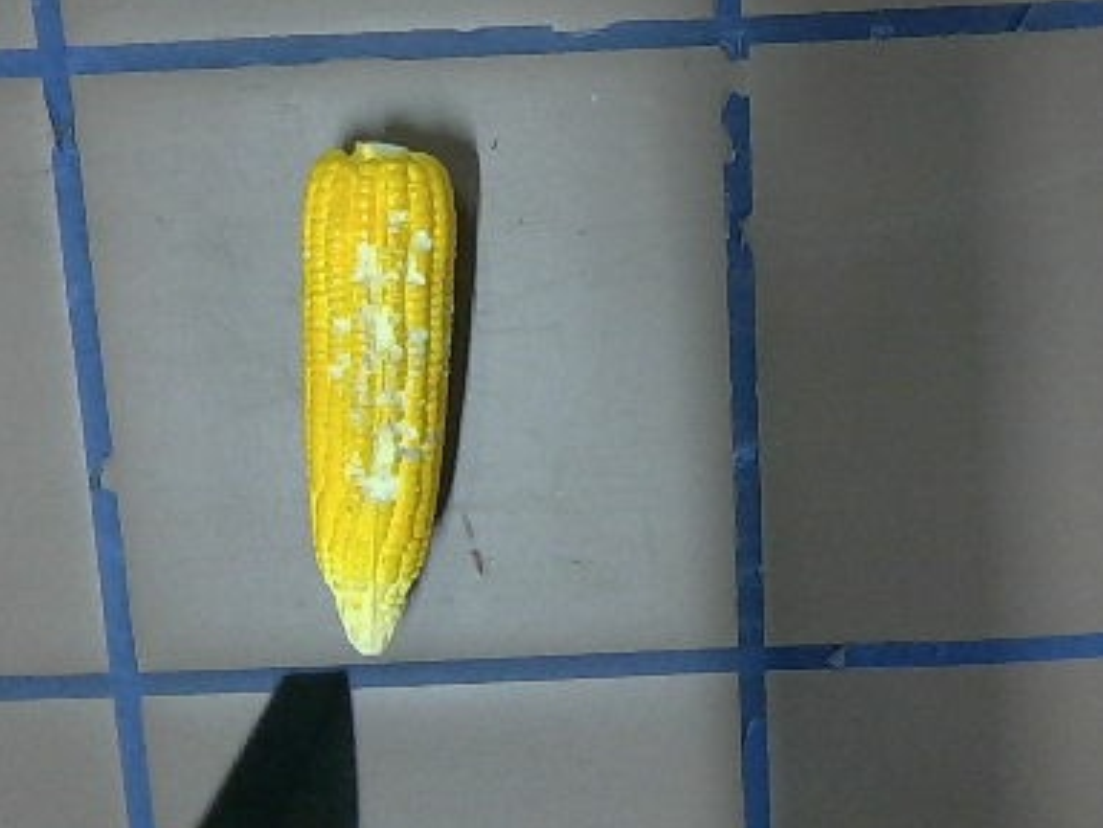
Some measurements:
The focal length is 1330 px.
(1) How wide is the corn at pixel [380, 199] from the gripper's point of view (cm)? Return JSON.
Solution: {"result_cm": 4.7}
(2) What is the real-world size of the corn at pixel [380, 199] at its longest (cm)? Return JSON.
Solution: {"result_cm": 18.4}
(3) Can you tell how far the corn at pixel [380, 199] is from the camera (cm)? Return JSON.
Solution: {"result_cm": 43.7}
